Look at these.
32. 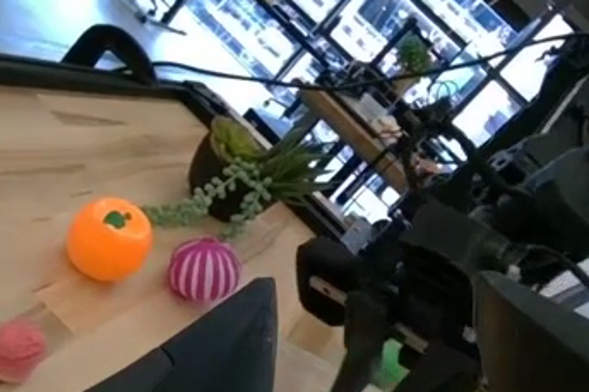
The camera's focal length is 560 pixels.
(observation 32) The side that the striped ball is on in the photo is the left.
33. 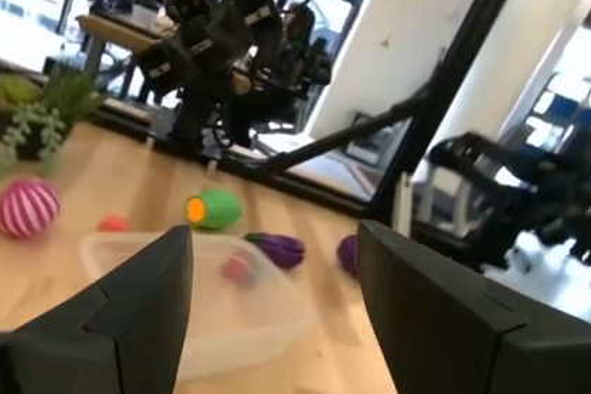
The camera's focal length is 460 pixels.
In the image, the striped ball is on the left.
